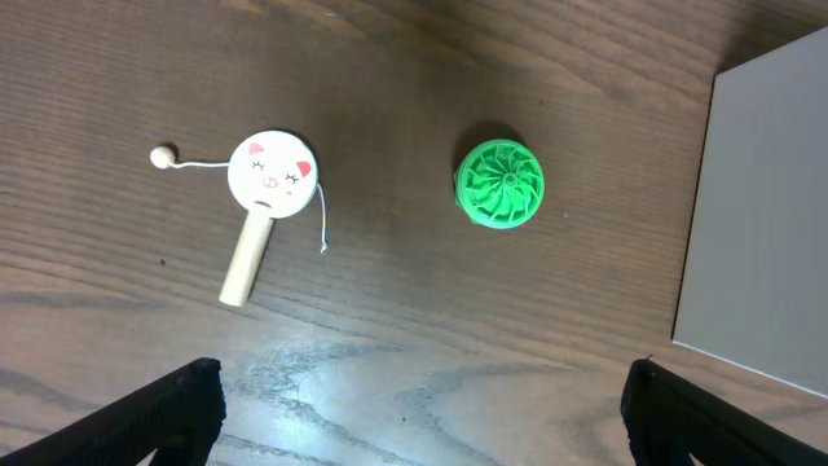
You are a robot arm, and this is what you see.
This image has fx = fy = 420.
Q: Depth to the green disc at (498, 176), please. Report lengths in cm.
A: Somewhere near 23.9 centimetres.
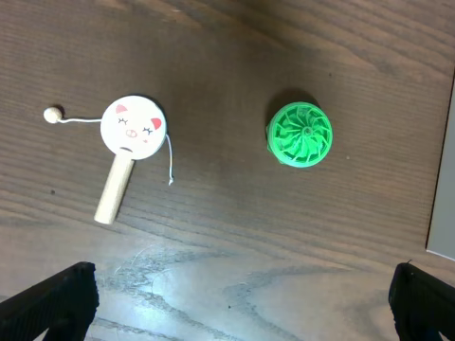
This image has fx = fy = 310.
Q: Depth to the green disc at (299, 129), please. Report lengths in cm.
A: Somewhere near 23.9 centimetres.
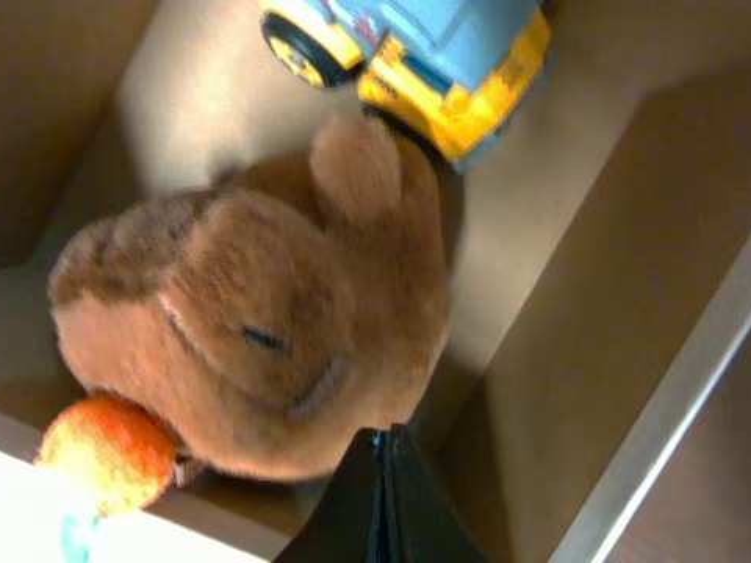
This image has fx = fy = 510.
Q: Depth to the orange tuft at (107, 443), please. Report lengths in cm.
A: Somewhere near 9.9 centimetres.
